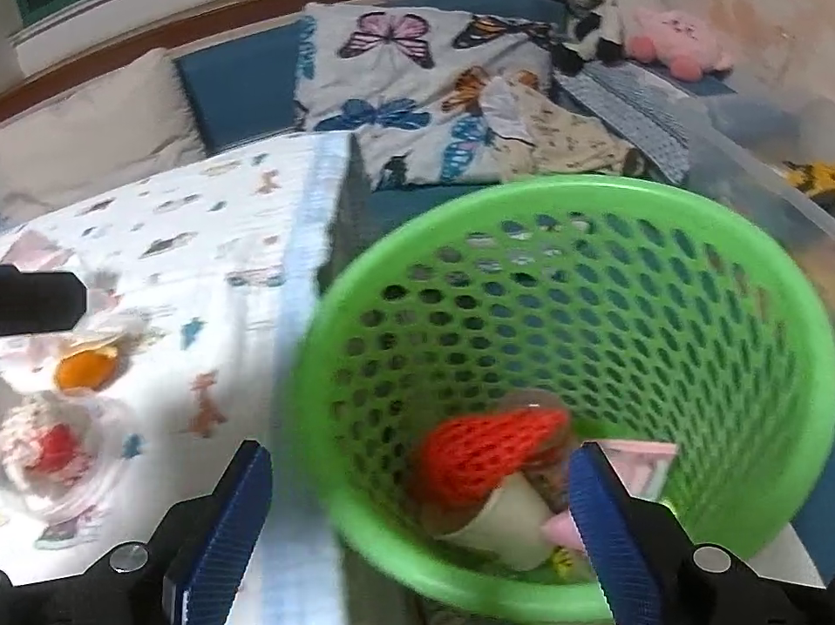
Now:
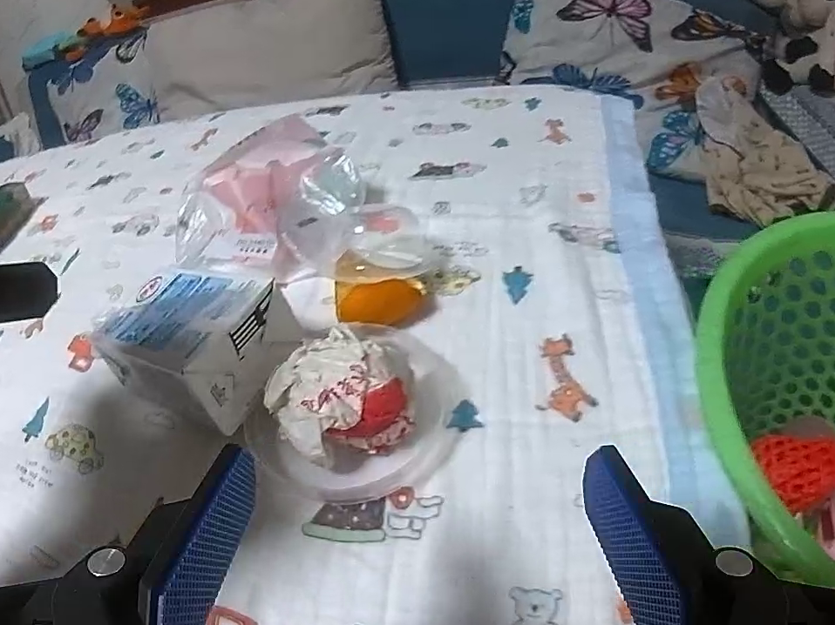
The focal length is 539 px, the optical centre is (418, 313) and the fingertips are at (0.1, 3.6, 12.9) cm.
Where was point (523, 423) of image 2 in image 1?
[171, 445]
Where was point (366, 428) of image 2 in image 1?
[48, 464]
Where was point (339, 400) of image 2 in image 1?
[25, 445]
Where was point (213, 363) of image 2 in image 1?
out of view
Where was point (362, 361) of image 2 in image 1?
[34, 415]
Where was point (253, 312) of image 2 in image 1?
out of view
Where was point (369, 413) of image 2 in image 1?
[46, 452]
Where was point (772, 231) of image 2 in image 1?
[404, 230]
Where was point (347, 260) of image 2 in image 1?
[64, 341]
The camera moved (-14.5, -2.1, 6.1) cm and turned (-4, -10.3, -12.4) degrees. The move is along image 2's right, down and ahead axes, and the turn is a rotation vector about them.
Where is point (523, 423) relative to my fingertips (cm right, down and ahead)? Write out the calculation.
Match in image 1: (171, 445)
Lens distortion: too large to triangulate
Estimated depth ≈ 23.5 cm
Right of the camera ≈ 4.7 cm
Down from the camera ≈ 5.0 cm
Offset = (right, down, depth) - fingertips = (4.7, 5.0, 23.5) - (0.1, 3.6, 12.9) = (4.6, 1.4, 10.6) cm
If I closed now, would that point be between the fingertips? no
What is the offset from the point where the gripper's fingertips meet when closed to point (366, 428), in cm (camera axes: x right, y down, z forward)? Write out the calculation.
Match in image 1: (48, 464)
Lens distortion: too large to triangulate
Estimated depth ≈ 20.8 cm
Right of the camera ≈ -2.1 cm
Down from the camera ≈ 4.6 cm
Offset = (right, down, depth) - fingertips = (-2.1, 4.6, 20.8) - (0.1, 3.6, 12.9) = (-2.2, 1.0, 7.9) cm
If I closed now, would that point be between the fingertips? no
